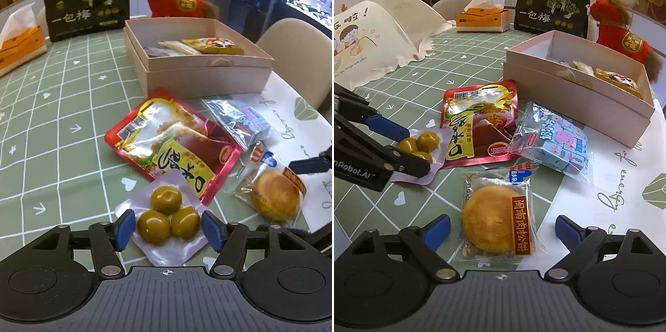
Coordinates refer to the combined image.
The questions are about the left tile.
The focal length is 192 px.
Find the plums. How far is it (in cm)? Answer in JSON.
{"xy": [168, 213], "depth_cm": 15.7}
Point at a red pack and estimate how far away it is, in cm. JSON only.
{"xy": [174, 143], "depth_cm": 19.0}
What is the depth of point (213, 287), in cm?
5.2
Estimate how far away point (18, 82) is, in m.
0.283
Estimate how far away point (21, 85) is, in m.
0.276
